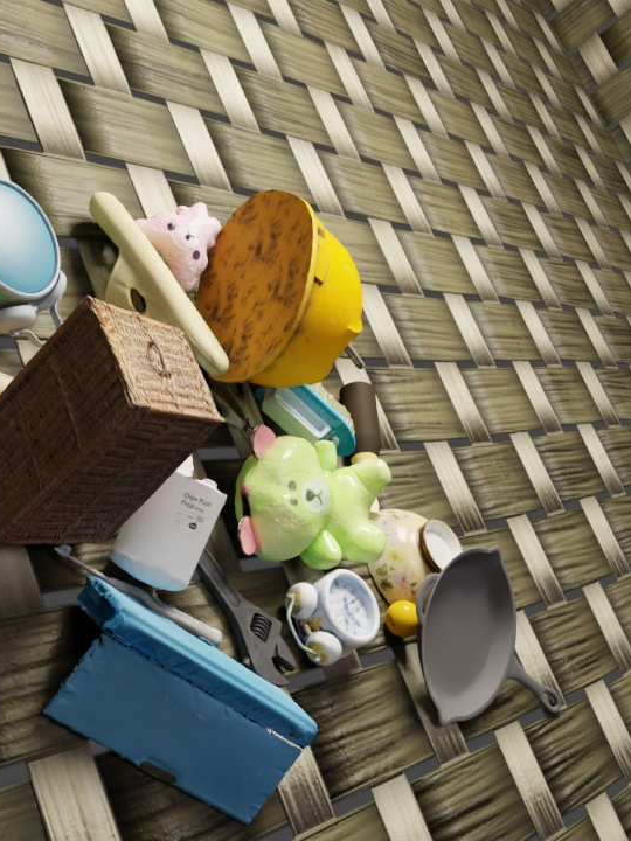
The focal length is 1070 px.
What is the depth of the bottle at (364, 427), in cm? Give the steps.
Edge pixels: (355, 381), (365, 458)
Actual size across the view ~ 9.4 cm
Size in pixels = sqrt((365 - 355)**2 + (458 - 381)**2) = 78 px
Depth = focal length * actual size / size in pixels = 1070 * 9.4 / 78 = 128.9 cm
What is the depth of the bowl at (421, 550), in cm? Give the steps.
Edge pixels: (411, 511), (411, 603)
Actual size across the view ~ 10.9 cm
Size in pixels = 603 - 511 = 92 px
Depth = focal length * actual size / size in pixels = 1070 * 10.9 / 92 = 126.8 cm
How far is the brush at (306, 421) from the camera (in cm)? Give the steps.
Edge pixels: (255, 392), (354, 433)
Actual size across the view ~ 12.3 cm
Size in pixels = sqrt((354 - 255)**2 + (433 - 392)**2) = 107 px
Depth = focal length * actual size / size in pixels = 1070 * 12.3 / 107 = 123.0 cm
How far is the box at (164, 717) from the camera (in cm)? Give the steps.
Edge pixels: (77, 599), (314, 738)
Actual size across the view ~ 23.6 cm
Size in pixels = sqrt((314 - 77)**2 + (738 - 599)**2) = 275 px
Depth = focal length * actual size / size in pixels = 1070 * 23.6 / 275 = 91.8 cm
